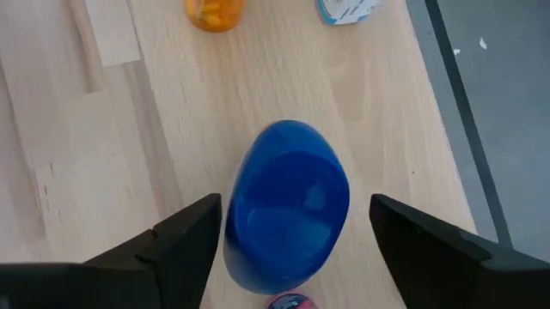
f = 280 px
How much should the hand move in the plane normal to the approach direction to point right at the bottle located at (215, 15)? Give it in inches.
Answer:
You'd move 2 in to the left and 3 in up.
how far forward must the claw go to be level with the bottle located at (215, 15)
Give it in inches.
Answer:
Estimated 4 in.
